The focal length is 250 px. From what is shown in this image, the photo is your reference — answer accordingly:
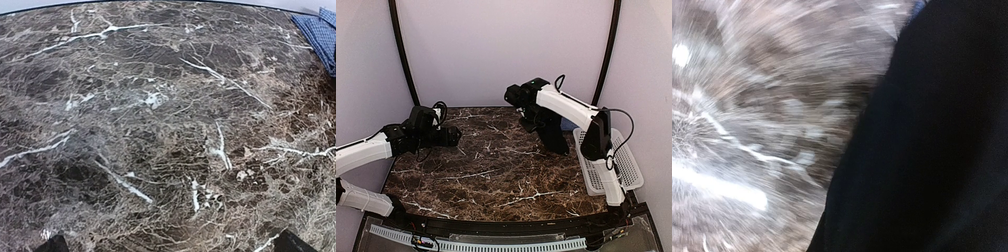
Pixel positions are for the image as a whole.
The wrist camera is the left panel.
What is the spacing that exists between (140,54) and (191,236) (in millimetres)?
279

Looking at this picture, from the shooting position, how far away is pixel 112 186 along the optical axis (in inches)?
10.93

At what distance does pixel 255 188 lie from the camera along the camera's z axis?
0.307 m

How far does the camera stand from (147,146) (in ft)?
1.015

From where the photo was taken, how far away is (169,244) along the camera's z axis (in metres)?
0.258

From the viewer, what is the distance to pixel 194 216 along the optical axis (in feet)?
0.911

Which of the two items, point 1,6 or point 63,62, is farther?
point 1,6

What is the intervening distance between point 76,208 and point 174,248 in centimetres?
12.0

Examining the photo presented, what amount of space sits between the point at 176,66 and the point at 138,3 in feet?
0.579

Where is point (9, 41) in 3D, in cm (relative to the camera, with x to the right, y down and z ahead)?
(-28.1, -14.8, 35.1)

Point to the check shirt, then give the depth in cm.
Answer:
(319, 33), 48.3 cm

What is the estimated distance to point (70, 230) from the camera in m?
0.245

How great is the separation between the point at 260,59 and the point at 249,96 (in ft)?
0.336

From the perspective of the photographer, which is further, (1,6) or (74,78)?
(1,6)

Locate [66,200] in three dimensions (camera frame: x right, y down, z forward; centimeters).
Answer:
(-11.7, 8.7, 26.0)

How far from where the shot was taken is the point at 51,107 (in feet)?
1.017

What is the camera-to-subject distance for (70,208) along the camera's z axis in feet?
0.840

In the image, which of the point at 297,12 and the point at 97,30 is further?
the point at 297,12
